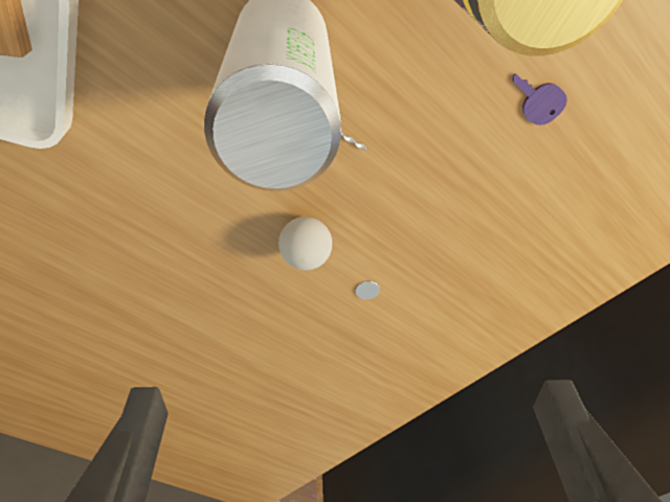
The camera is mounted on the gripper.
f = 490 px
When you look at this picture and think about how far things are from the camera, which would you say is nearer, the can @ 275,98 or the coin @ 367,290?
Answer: can
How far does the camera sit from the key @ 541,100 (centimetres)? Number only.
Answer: 32.4
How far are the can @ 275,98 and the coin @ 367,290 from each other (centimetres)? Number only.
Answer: 26.8
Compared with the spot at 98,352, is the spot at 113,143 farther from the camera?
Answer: Nope
